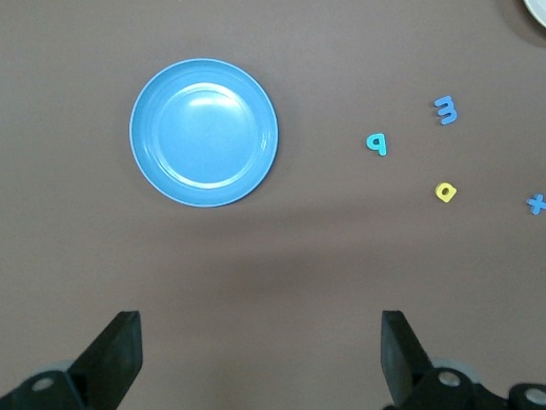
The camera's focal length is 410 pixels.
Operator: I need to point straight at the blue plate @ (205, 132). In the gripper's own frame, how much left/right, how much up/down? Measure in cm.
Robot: The gripper should go 10.4 centimetres left and 7.3 centimetres up.
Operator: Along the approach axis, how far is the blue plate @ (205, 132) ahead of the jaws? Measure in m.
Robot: 0.402 metres.
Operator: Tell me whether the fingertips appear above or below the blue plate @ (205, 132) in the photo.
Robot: The fingertips appear below the blue plate @ (205, 132) in the photo.
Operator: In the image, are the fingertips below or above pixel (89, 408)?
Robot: In the image, the fingertips are above pixel (89, 408).
